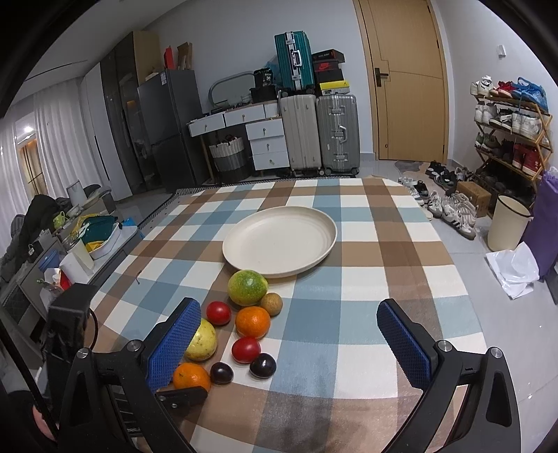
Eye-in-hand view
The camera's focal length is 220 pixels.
The distance between the camera and pixel 370,400 comes out to 0.5 ft.
Along the camera's viewing axis, pixel 294,232 is 1.4 ft out.
Of pixel 386,84 and pixel 237,99, the one with the larger depth is pixel 237,99.
The scene depth at pixel 155,196 is 8.1 ft.
Comparing how far pixel 340,371 and pixel 226,106 are from the camera, the farther is pixel 226,106.
The Euclidean distance from pixel 340,371 to pixel 386,84 measures 8.3 ft.
Measured point to point, pixel 370,400 and pixel 226,106 are 8.3 ft apart.
